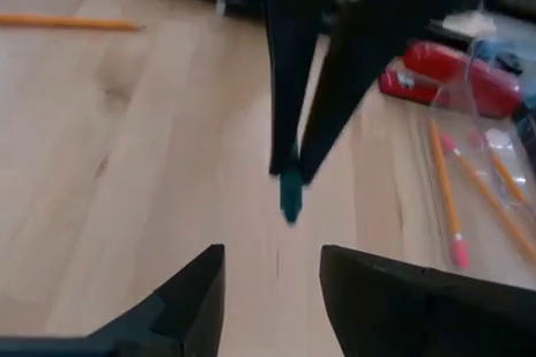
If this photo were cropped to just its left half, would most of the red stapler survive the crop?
No
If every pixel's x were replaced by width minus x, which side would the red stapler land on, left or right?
Left
